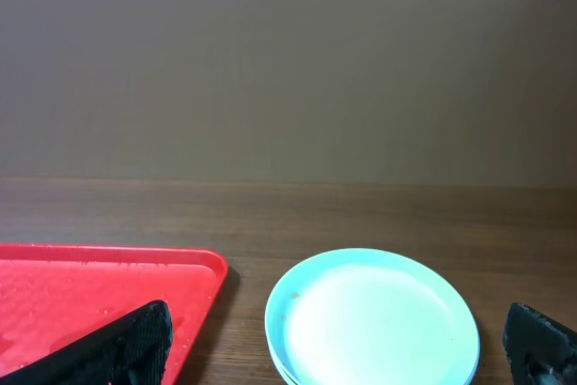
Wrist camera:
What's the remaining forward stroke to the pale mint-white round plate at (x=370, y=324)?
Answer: 17.2 cm
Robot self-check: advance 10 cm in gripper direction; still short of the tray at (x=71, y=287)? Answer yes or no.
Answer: Yes
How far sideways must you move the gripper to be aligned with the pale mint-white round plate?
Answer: Right: 2.9 cm
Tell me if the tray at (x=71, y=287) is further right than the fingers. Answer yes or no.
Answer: No
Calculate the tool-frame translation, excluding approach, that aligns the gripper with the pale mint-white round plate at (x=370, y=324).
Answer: Right: 2.9 cm; down: 17.7 cm
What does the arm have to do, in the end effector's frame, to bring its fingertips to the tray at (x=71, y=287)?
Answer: Left: 29.0 cm; down: 17.7 cm; forward: 22.0 cm
